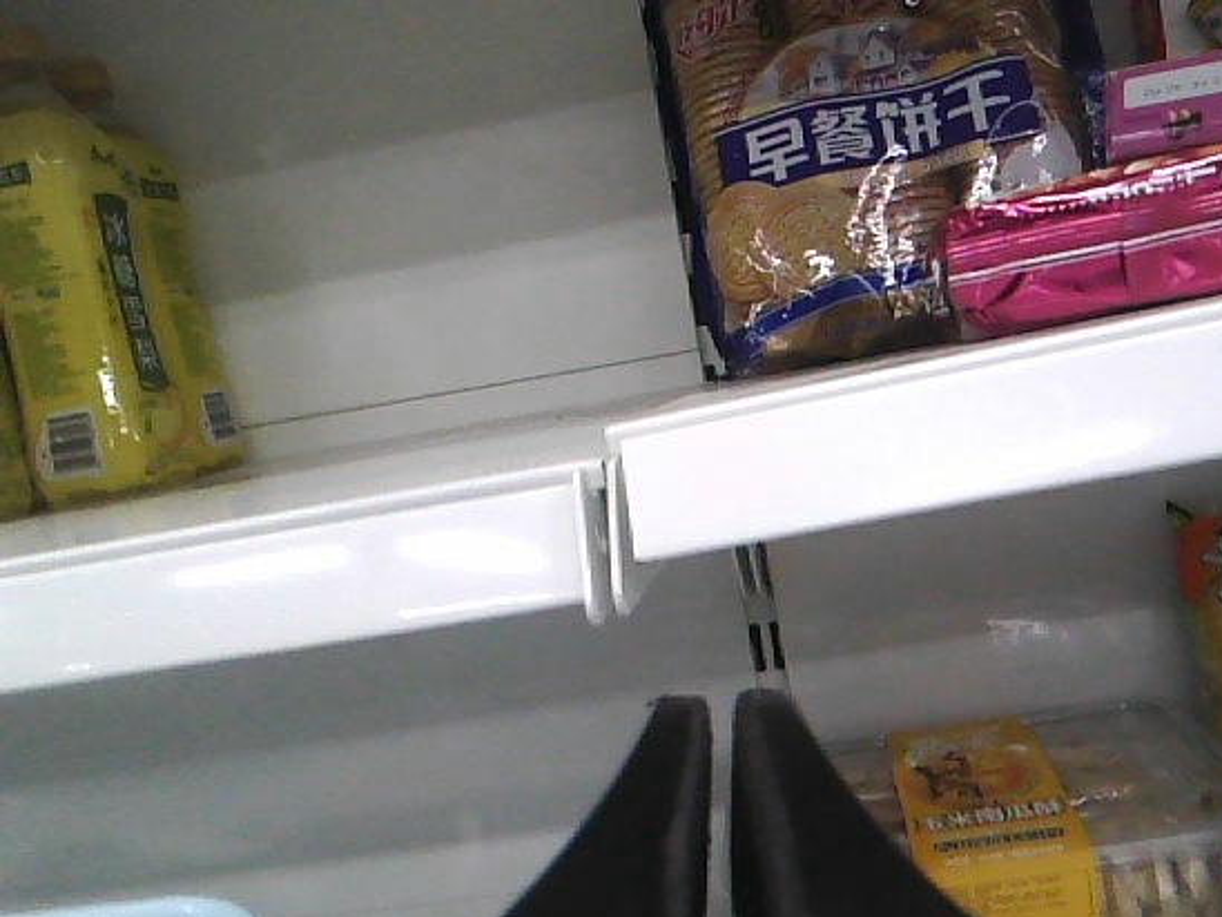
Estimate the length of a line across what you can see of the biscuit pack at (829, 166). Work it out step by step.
Real span ≈ 18.7 cm
Opposite edges: (676, 193), (1083, 122)
Span in pixels = √((1083 − 676)² + (193 − 122)²) = 413 px
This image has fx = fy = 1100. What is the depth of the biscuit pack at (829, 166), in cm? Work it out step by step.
Depth = focal length × real span ÷ span in pixels = 1100 × 18.7 ÷ 413 = 49.8 cm
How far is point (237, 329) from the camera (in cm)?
62.3
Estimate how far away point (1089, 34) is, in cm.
51.0
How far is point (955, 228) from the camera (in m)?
0.331
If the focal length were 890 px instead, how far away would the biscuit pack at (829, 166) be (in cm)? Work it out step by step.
Depth = focal length × real span ÷ span in pixels = 890 × 18.7 ÷ 413 = 40.3 cm
